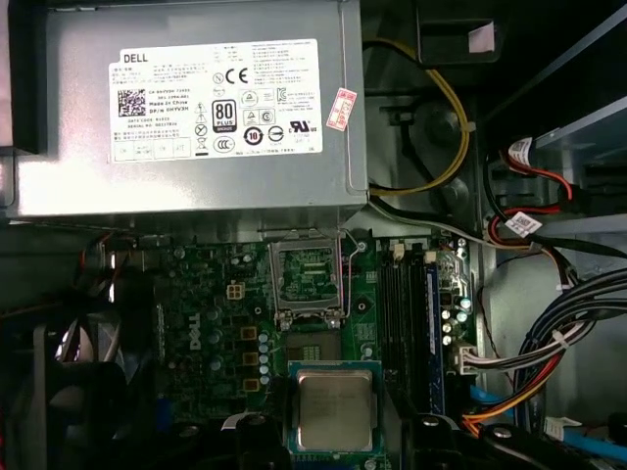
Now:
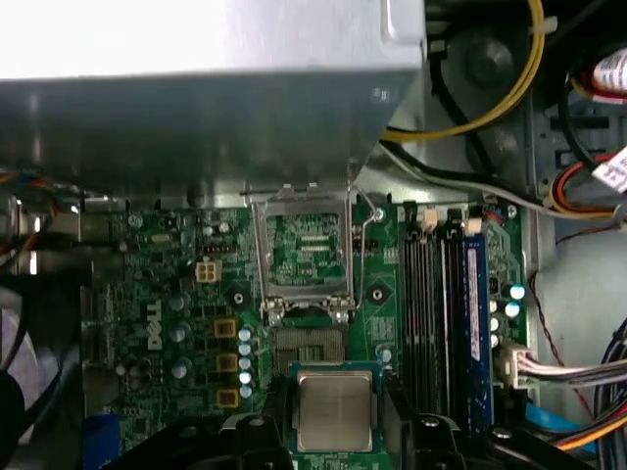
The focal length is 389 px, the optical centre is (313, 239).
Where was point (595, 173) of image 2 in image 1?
[506, 224]
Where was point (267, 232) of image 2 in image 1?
[279, 261]
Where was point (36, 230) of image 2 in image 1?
[115, 264]
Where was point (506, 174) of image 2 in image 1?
[460, 213]
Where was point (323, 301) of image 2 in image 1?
[321, 312]
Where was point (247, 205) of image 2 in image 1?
[263, 239]
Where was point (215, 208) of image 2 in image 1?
[238, 242]
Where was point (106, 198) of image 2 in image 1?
[155, 235]
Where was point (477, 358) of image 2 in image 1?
[434, 353]
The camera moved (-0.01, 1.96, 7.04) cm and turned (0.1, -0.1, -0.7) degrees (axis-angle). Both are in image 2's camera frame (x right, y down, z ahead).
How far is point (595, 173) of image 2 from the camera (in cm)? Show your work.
Match in image 1: (506, 224)
Lens distortion: small
With the camera's turn undone = (506, 224) rotated by (-0.1, 0.1, 0.7) degrees = (507, 227)
Parallax in x = 507 - 595 = -88 px
Pixels from centre = 507 - 313 = 194 px
Depth = (focal length * move right - pixels from centre * move ahead) / parallax = (389 * (-0.01) - 194 * 7.04) / (-88) = (-3.89 - 1365.76) / (-88) = -1369.65 / (-88) = 15.6 cm
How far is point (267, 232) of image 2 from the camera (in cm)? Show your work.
Match in image 1: (279, 261)
Lens distortion: small
With the camera's turn undone = (279, 261) rotated by (-0.1, 0.1, 0.7) degrees = (279, 261)
Parallax in y = 261 - 232 = 29 px
Pixels from centre = 261 - 239 = 22 px
Depth = (focal length * move down - pixels from centre * move ahead) / parallax = (389 * 1.96 - 22 * 7.04) / 29 = (762.44 - 154.88) / 29 = 607.56 / 29 = 21.0 cm
